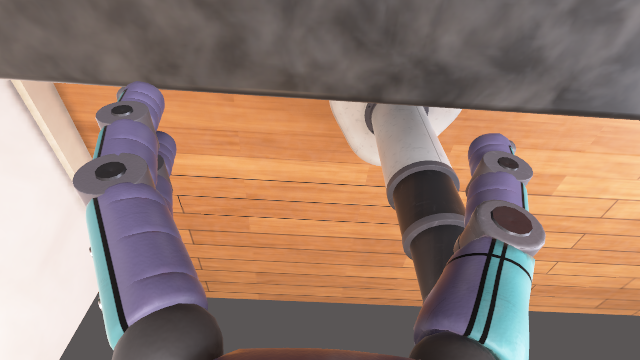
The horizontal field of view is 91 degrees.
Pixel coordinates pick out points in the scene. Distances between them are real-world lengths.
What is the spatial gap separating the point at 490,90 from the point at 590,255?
2.163m

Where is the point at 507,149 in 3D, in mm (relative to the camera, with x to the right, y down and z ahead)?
(51, -8, 87)

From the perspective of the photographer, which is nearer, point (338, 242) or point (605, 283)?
point (338, 242)

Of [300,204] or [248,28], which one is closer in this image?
[248,28]

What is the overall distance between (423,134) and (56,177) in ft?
4.574

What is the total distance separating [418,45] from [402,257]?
5.754 ft

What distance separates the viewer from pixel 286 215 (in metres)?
1.635

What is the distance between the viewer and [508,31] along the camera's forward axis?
0.248 metres

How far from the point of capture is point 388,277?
200.9 centimetres

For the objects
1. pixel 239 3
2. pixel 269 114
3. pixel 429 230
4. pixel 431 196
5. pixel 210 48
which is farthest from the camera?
pixel 269 114

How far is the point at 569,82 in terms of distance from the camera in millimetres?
275

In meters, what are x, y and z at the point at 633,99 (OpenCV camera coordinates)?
(0.282, -0.072, 0.285)

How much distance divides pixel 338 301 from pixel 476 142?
229.4 cm

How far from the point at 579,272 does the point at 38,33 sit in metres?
2.581

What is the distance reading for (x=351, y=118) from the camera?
0.960 metres

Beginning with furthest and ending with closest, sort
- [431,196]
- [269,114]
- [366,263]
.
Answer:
[366,263], [269,114], [431,196]

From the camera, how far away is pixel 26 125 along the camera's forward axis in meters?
1.115

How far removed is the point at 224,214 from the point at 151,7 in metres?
1.475

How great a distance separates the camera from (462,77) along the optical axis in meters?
0.273

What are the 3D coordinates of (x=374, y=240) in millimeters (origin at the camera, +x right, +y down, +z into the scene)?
(303, 336, 1763)

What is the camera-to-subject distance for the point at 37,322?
1.208 metres

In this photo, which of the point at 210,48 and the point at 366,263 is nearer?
the point at 210,48

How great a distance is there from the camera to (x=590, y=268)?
1.921 metres
